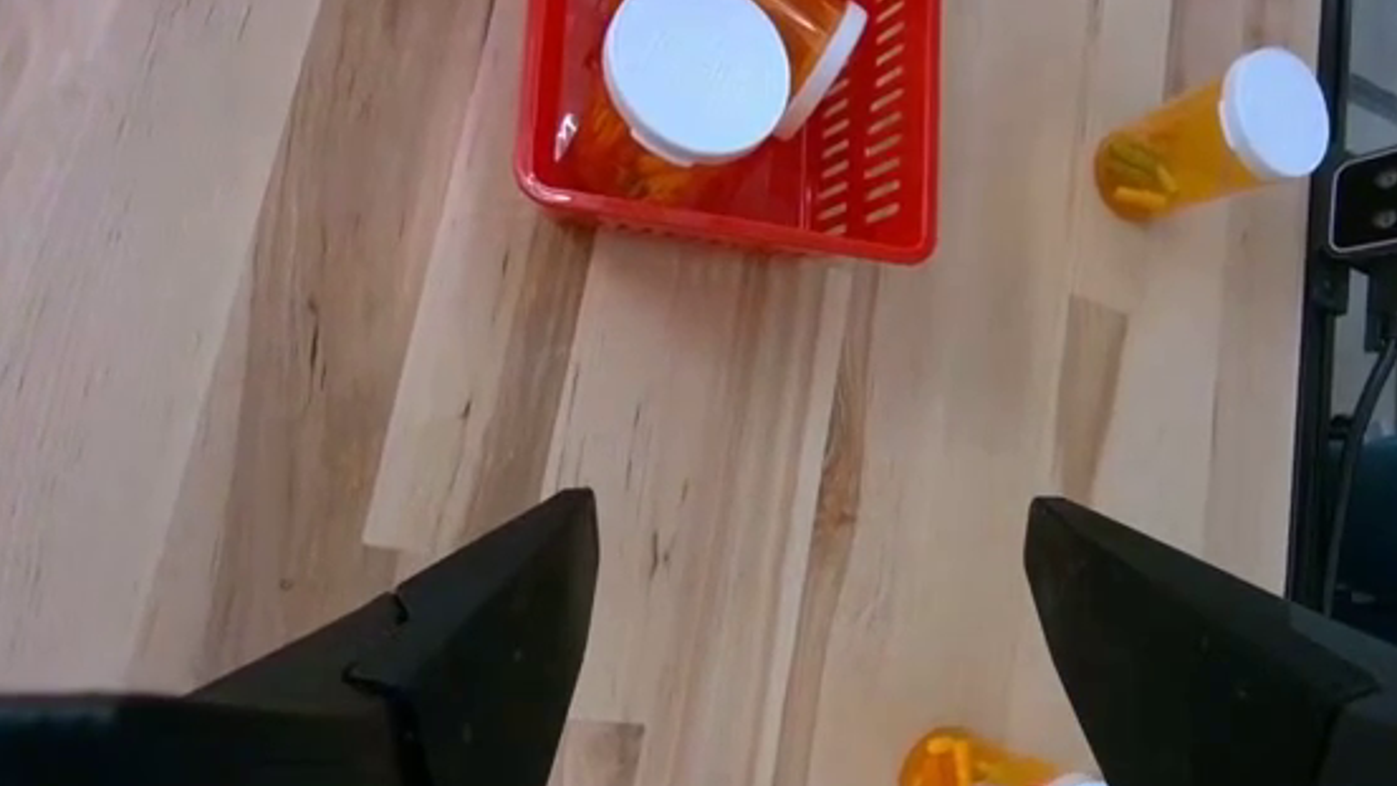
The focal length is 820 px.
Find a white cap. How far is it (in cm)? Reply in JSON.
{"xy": [698, 59], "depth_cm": 19.3}
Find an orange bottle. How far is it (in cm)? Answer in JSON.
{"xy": [822, 21], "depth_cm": 23.3}
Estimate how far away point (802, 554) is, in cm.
26.7
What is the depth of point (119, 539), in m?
0.199
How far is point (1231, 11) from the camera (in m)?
0.369
